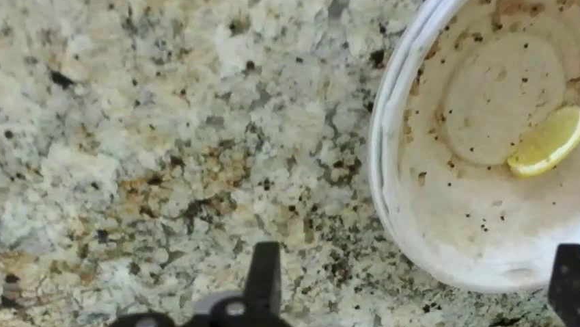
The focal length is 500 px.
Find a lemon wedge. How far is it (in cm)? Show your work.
Location: (548, 142)
Edge pixels: (536, 126), (563, 159)
Span in pixels = sqrt((563 - 536)**2 + (159 - 126)**2) = 43 px
Real span ~ 2.7 cm
Depth = focal length * real span / span in pixels = 500 * 2.7 / 43 = 31.4 cm
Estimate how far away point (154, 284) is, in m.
0.332
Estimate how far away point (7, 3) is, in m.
0.239
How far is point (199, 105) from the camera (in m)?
0.283
